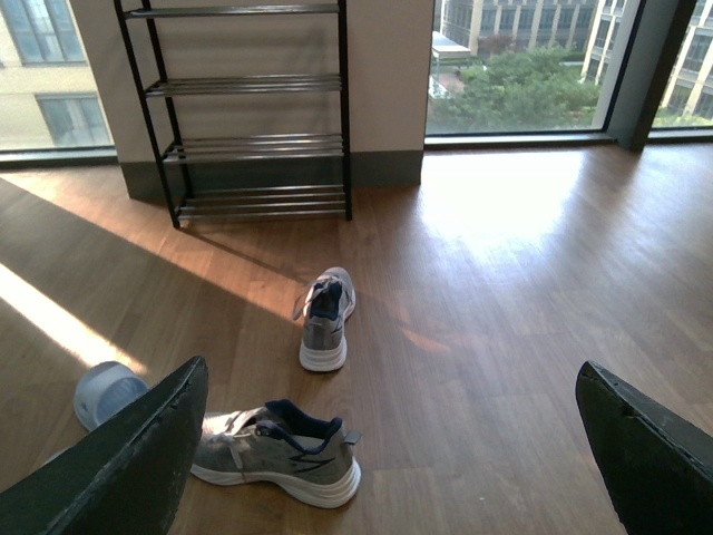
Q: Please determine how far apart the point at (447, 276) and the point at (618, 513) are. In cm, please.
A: 98
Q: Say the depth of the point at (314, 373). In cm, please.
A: 79
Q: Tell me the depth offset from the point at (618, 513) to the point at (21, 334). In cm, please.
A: 78
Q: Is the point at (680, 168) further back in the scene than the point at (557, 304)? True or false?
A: True
